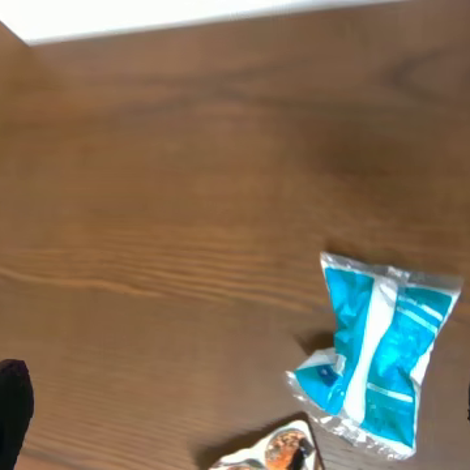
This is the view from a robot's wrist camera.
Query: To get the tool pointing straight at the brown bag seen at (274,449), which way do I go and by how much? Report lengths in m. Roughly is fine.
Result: 0.04 m right, then 0.26 m down
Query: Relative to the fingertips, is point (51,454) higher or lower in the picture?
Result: lower
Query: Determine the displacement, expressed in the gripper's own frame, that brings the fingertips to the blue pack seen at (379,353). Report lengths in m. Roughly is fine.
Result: 0.12 m right, then 0.16 m down, then 0.19 m forward
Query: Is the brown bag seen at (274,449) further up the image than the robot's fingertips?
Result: nope
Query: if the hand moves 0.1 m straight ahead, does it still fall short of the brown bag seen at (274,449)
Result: yep
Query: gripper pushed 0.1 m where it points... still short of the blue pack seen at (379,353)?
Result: yep
